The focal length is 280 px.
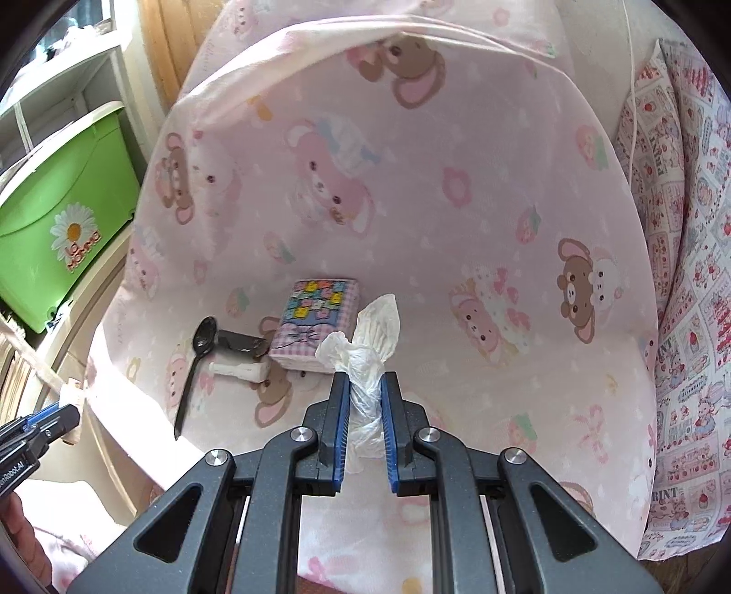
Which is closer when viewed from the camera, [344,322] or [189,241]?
[344,322]

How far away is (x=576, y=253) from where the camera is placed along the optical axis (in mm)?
176

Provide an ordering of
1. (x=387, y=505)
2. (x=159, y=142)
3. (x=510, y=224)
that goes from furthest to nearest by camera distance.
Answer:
(x=159, y=142) → (x=510, y=224) → (x=387, y=505)

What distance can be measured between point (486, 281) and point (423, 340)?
2.70 inches

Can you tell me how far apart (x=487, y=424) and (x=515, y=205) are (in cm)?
14.7

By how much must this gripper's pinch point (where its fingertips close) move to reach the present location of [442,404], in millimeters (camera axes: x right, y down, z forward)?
(51, 29, 49)

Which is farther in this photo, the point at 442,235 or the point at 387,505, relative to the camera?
the point at 442,235

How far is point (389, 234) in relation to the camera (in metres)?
0.194

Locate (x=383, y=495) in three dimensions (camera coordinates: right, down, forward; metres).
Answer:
(0.011, 0.114, 0.144)

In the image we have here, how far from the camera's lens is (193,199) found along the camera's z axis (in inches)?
9.03

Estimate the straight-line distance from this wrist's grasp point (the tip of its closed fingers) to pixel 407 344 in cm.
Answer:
8.9

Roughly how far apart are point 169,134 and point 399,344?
1.005ft

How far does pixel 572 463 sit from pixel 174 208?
0.419 meters

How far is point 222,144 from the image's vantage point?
0.161 meters

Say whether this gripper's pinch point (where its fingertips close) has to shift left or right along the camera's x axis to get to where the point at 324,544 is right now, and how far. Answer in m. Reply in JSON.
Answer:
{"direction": "left", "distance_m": 0.026}

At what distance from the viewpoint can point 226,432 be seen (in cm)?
17.9

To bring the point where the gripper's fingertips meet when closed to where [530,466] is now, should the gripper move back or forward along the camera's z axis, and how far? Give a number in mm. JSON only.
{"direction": "back", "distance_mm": 73}

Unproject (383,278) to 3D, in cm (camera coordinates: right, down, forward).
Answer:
(1.4, -2.4, 22.1)

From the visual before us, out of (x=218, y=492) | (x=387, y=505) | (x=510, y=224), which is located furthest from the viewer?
(x=510, y=224)

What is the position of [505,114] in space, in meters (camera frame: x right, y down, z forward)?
(0.079, -0.109, 0.116)

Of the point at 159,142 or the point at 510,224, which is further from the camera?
the point at 159,142

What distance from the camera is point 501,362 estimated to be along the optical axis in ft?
0.626

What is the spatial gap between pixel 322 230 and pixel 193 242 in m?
0.163

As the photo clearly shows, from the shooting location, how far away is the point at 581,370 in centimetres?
17.2

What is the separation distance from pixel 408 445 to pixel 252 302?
8.92 inches

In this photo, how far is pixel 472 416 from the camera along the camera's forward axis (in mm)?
169

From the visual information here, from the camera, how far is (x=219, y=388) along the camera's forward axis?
0.667 ft
